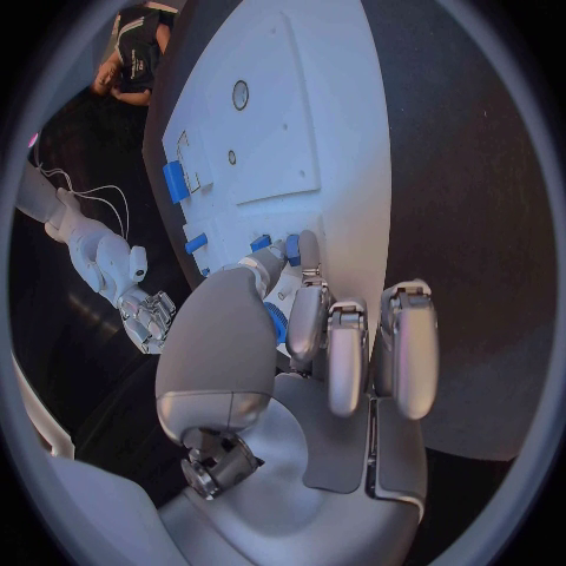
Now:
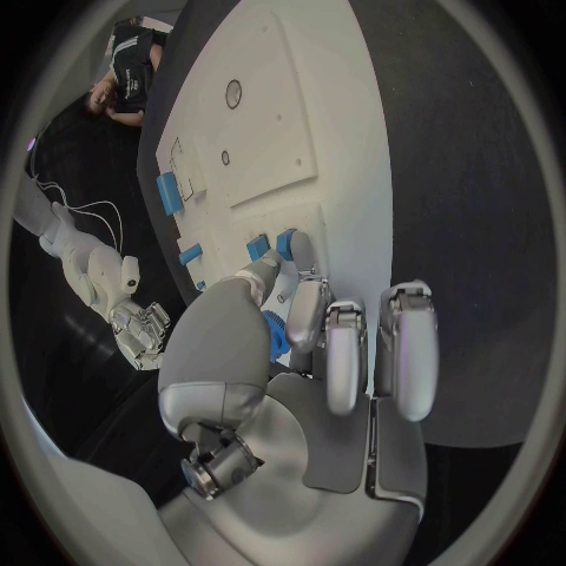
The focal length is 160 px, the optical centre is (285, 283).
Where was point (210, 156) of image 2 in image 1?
[217, 152]
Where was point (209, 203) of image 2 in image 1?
[215, 197]
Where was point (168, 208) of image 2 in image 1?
[174, 195]
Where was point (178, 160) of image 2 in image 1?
[185, 152]
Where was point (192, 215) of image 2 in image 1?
[199, 205]
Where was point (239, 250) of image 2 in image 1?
[244, 246]
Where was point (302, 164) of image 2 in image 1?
[305, 176]
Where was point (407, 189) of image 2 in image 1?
[406, 211]
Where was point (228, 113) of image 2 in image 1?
[234, 114]
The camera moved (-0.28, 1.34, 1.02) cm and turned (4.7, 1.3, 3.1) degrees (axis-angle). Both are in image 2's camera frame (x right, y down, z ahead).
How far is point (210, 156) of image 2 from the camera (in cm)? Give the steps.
Match in image 1: (217, 152)
Lens distortion: too large to triangulate
Depth ≈ 15.6 cm
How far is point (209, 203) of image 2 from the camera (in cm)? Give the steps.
Match in image 1: (215, 197)
Lens distortion: too large to triangulate
Depth ≈ 19.9 cm
